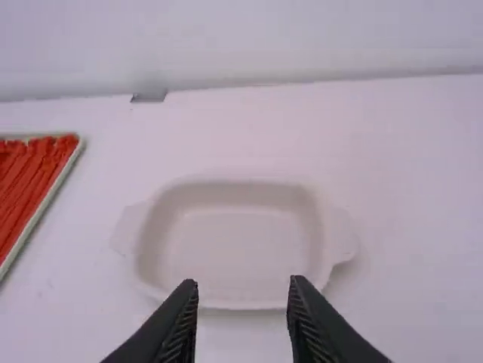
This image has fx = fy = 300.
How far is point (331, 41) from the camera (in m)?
0.480
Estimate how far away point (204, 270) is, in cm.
30.6
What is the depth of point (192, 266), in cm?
31.0
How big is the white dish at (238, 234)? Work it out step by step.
Actual size ~ 23.2 cm
Opposite edges: (115, 243), (355, 243)
Size in the image = 355 - 115 = 240 px
